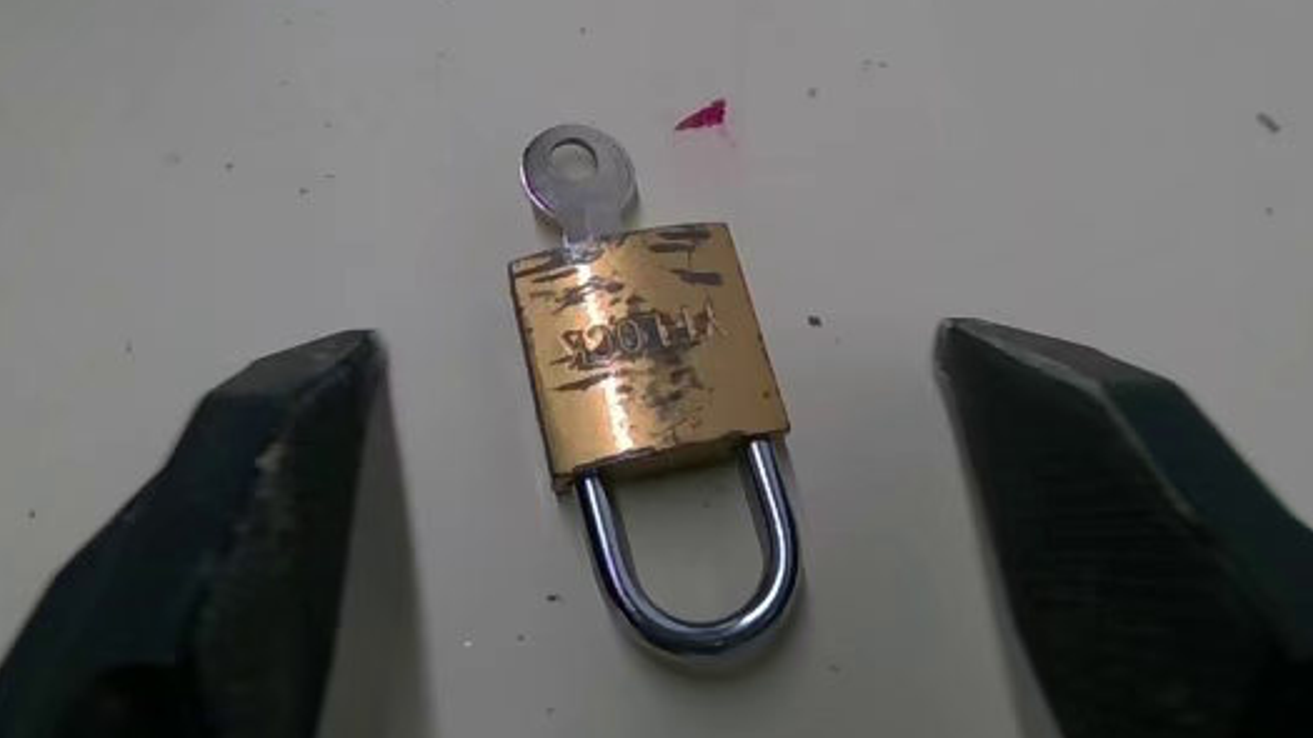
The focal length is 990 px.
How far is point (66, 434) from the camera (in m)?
0.102
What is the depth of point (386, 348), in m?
0.106
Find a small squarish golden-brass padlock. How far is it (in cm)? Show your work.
Position in the image: (638, 328)
Endpoints: (601, 133), (714, 654)
Size in the image = √((714 - 601)² + (654 - 133)²) = 533 px
True size ≈ 5.8 cm
Depth = focal length × true size / size in the image = 990 × 5.8 / 533 = 10.8 cm
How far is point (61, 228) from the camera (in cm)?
11.1
